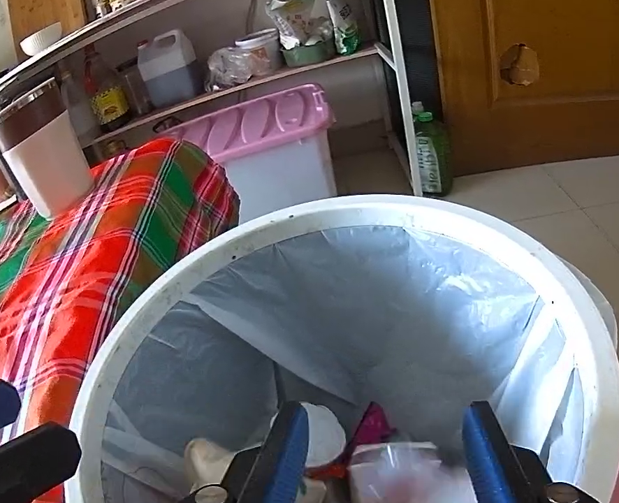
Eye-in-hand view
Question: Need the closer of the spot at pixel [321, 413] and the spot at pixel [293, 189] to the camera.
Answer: the spot at pixel [321, 413]

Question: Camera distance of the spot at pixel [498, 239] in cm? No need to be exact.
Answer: 20 centimetres

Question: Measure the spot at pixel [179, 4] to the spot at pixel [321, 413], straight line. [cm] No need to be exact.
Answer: 130 centimetres

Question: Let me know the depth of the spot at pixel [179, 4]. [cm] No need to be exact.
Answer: 113 centimetres

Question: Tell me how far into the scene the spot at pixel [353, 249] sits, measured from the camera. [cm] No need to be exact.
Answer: 26 centimetres

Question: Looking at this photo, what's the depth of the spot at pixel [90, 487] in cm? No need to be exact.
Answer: 15 centimetres

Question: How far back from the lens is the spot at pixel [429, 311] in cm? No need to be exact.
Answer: 24 centimetres

